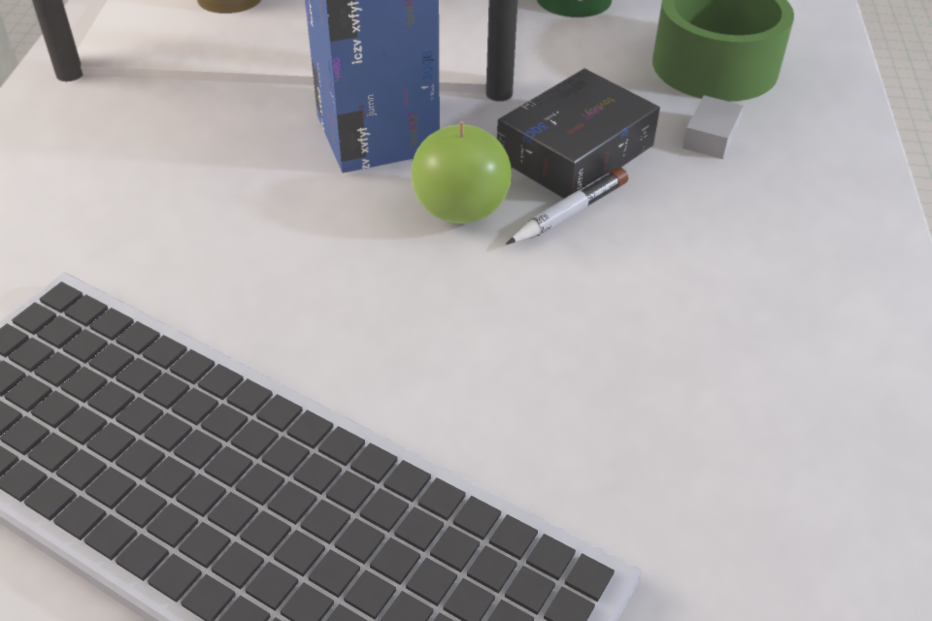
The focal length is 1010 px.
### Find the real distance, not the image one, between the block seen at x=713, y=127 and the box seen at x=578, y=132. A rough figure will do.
10 centimeters

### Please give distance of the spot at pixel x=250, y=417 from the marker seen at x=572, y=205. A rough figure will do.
24 centimeters

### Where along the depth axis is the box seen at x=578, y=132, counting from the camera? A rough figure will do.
64 centimeters

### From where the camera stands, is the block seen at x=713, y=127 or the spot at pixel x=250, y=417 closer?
The spot at pixel x=250, y=417

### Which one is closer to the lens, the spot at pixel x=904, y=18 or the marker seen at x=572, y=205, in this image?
The marker seen at x=572, y=205

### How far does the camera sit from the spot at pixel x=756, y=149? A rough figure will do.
69 centimeters

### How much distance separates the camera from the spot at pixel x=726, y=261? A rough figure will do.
61 centimeters

